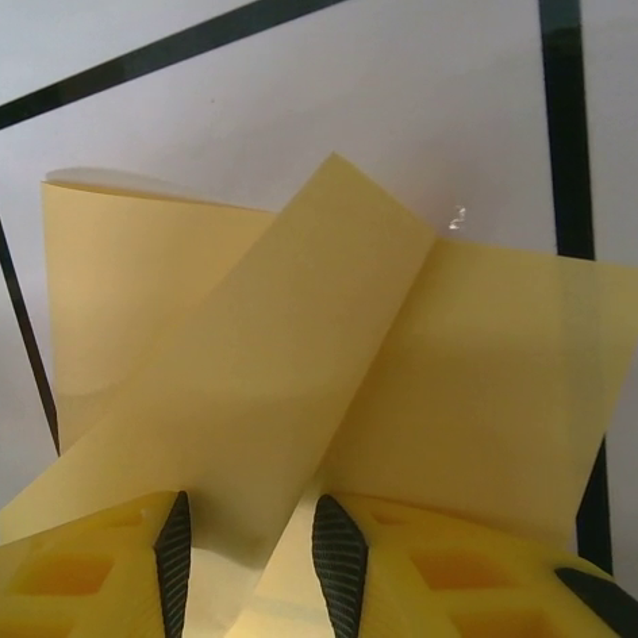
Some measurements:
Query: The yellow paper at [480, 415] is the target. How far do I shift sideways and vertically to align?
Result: 3.0 cm right, 2.7 cm up
